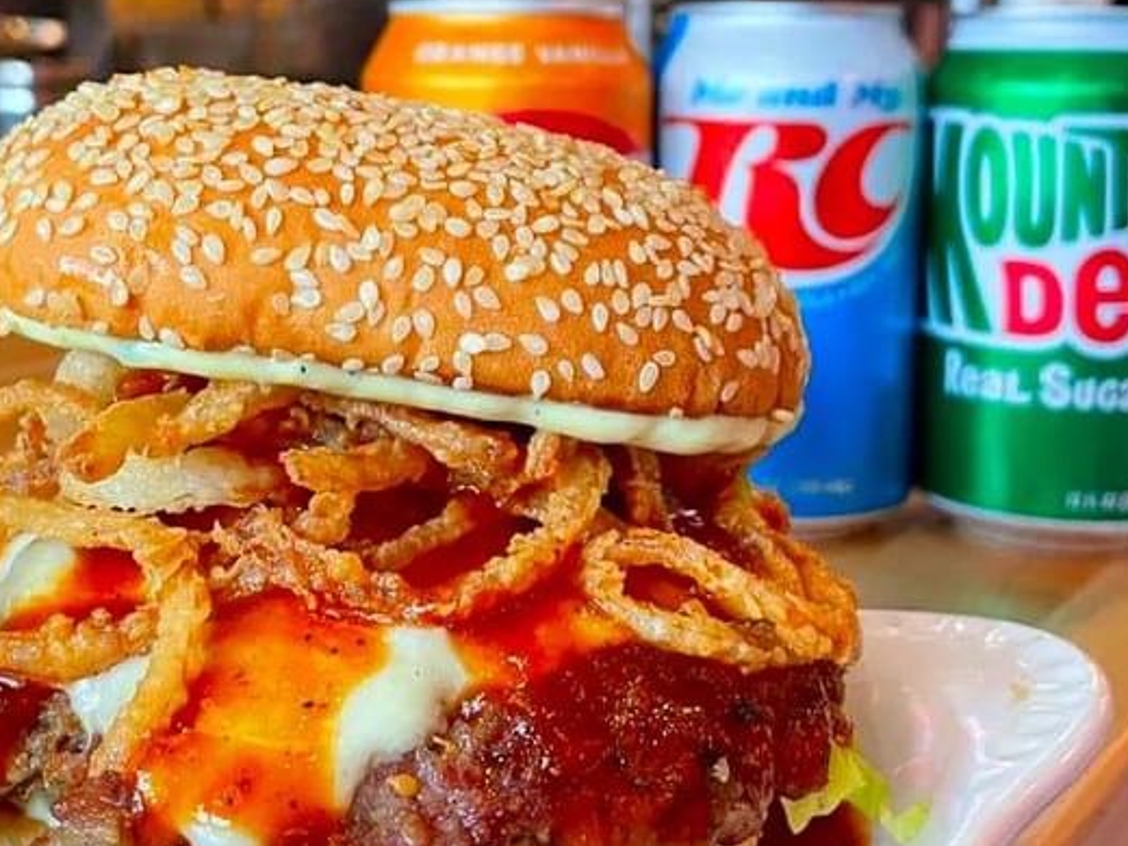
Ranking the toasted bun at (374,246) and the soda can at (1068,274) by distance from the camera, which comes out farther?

soda can

